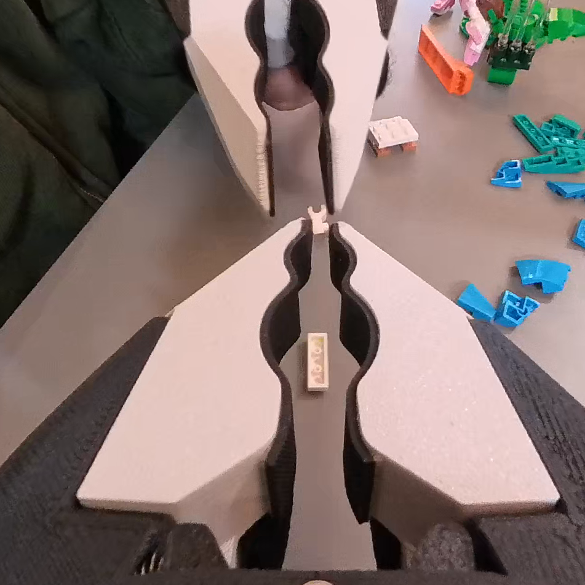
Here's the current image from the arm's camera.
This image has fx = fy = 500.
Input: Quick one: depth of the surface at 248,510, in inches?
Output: ~2.9 in
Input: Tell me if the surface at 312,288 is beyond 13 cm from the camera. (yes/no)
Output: Yes
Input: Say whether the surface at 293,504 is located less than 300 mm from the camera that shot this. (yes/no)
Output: Yes
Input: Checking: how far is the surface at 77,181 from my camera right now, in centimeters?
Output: ~27.3 cm
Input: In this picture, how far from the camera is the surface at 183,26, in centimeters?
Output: ~16.2 cm
